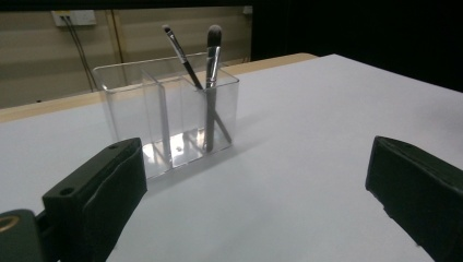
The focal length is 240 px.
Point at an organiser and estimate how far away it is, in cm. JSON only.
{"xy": [179, 116], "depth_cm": 22.3}
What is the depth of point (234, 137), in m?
0.311
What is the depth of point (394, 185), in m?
0.080
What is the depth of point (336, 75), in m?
0.525
